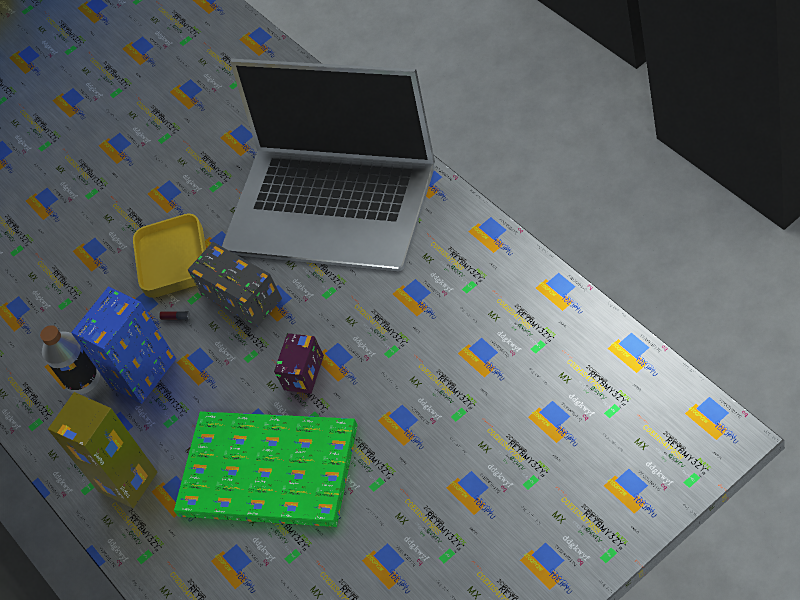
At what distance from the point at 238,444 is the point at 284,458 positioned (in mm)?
83

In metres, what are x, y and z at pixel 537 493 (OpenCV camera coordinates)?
(0.205, 0.288, 2.414)

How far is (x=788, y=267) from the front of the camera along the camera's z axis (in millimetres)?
3442

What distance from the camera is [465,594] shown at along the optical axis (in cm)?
235.0

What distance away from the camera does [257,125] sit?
2844 mm

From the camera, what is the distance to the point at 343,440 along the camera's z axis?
251.0cm

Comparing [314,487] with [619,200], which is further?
[619,200]

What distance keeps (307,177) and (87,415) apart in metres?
0.647

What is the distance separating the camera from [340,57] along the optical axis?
4.058m

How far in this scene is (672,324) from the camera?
3.426 metres

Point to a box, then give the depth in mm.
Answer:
(267,468), 2511 mm

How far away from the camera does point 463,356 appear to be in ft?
8.446

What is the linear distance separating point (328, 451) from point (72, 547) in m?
1.142

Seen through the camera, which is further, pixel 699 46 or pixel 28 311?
pixel 699 46

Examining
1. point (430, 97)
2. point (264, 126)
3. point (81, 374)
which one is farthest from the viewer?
point (430, 97)

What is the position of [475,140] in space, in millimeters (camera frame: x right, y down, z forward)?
(178, -375, 3817)

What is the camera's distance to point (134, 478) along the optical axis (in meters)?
2.525

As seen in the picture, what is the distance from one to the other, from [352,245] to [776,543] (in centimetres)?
104.9
